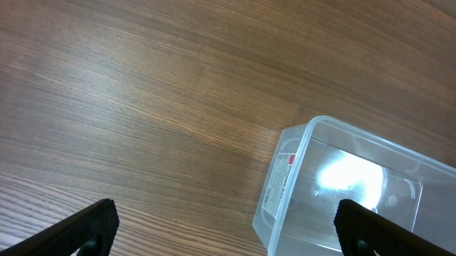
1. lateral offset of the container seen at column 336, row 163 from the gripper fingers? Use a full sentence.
The arm's lateral step to align the jaws with the container seen at column 336, row 163 is 17.9 centimetres right.
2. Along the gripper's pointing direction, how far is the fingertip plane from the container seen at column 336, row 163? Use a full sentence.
The along-axis distance from the fingertips to the container seen at column 336, row 163 works out to 24.7 centimetres.
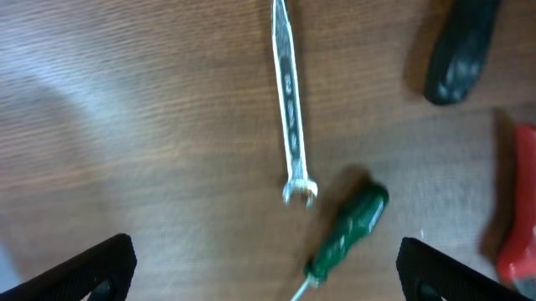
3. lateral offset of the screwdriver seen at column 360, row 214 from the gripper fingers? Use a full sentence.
The arm's lateral step to align the jaws with the screwdriver seen at column 360, row 214 is 5.2 centimetres right.
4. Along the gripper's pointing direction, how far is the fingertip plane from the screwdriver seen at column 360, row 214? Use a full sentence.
The along-axis distance from the fingertips to the screwdriver seen at column 360, row 214 works out to 4.9 centimetres.
